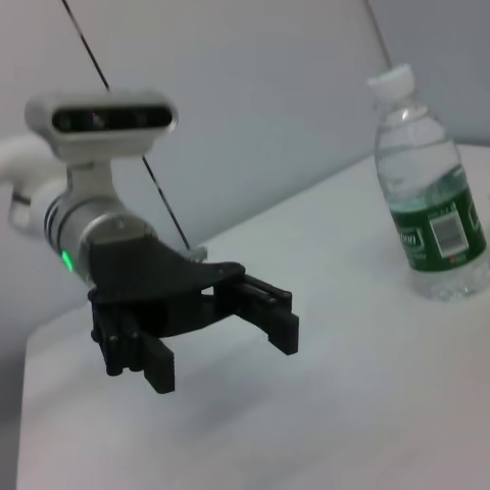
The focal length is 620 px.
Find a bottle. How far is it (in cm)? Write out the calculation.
Position in the image: (420, 170)
Endpoints: (387, 72), (462, 297)
Apparent size = sqrt((462 - 387)^2 + (297 - 72)^2) = 237 px
Actual size ≈ 17.7 cm
Depth = focal length * actual size / apparent size = 620 * 17.7 / 237 = 46.3 cm
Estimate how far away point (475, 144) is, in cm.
78.0
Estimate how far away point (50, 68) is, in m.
0.758
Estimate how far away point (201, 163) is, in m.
0.853
